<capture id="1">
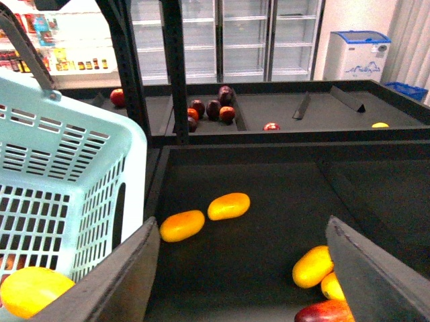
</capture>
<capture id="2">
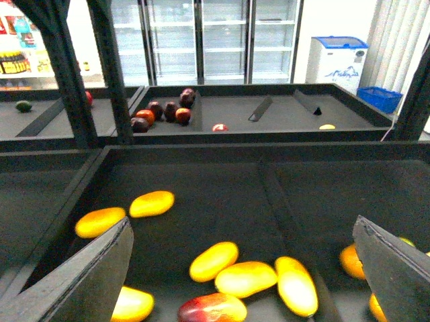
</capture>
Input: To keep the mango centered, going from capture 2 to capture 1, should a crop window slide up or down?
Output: up
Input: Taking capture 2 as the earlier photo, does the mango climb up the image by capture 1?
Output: yes
